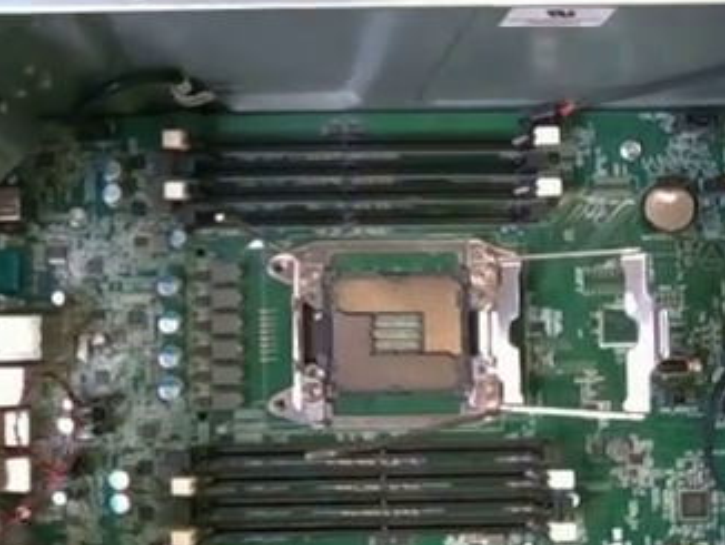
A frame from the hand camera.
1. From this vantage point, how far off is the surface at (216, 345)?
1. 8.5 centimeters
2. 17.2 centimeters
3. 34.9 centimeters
3
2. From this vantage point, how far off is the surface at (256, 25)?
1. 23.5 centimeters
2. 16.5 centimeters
1
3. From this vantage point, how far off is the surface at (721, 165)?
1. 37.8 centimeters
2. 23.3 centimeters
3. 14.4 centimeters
1
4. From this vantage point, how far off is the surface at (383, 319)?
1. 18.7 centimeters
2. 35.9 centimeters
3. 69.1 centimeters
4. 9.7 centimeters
2
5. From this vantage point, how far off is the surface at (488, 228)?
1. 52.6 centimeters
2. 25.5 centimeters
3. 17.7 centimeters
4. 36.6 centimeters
4
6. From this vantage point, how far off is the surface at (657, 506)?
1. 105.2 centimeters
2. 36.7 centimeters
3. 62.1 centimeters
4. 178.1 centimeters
2
